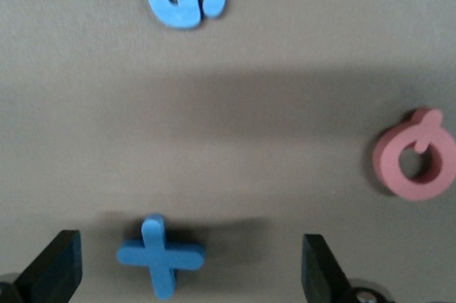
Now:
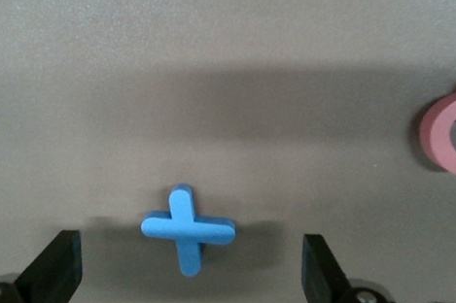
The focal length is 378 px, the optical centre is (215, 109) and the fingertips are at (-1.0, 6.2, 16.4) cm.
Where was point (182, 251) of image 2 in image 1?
[155, 277]
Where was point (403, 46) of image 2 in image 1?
[353, 80]
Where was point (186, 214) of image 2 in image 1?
[157, 242]
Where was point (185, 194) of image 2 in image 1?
[156, 224]
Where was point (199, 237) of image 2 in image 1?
[171, 263]
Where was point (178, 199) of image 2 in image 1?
[150, 229]
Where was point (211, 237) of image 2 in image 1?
[182, 262]
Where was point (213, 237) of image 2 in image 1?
[184, 262]
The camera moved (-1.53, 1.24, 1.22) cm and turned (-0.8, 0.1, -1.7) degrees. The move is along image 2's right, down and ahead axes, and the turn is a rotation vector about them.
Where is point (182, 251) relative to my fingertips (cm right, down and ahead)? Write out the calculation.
Same point in image 1: (155, 277)
Lens distortion: small
Without the rotation = (155, 277) rotated by (0.8, -0.1, 1.7) degrees = (150, 269)
Shift in x = 150 − 182 = -32 px
Pixels from centre = 150 − 215 = -65 px
Depth = (focal length × move right − pixels from centre × move ahead) / shift = (378 × (-1.53) − (-65) × 1.22) / (-32) = (-578.34 − (-79.3)) / (-32) = -499.04 / (-32) = 15.6 cm
Right of the camera = (x − centre x) × depth / focal length = (182 − 215) × 15.6 / 378 = -1.4 cm
Down from the camera = (y − centre y) × depth / focal length = (251 − 109) × 15.6 / 378 = 5.9 cm
Offset = (right, down, depth) − fingertips = (-1.4, 5.9, 15.6) − (-1.0, 6.2, 16.4) = (-0.4, -0.3, -0.8) cm
If I closed now, would that point be between the fingertips? yes
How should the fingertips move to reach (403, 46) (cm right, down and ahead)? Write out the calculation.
Same point in image 1: (353, 80)
Lens distortion: small
Without the rotation = (353, 80) rotated by (0.8, -0.1, 1.7) degrees = (353, 79)
Shift in x = 353 − 403 = -50 px
Pixels from centre = 353 − 215 = 138 px
Depth = (focal length × move right − pixels from centre × move ahead) / shift = (378 × (-1.53) − 138 × 1.22) / (-50) = (-578.34 − 168.36) / (-50) = -746.7 / (-50) = 14.9 cm
Right of the camera = (x − centre x) × depth / focal length = (403 − 215) × 14.9 / 378 = 7.4 cm
Down from the camera = (y − centre y) × depth / focal length = (46 − 109) × 14.9 / 378 = -2.5 cm
Offset = (right, down, depth) − fingertips = (7.4, -2.5, 14.9) − (-1.0, 6.2, 16.4) = (8.4, -8.7, -1.5) cm
If I closed now, would that point be between the fingertips? no
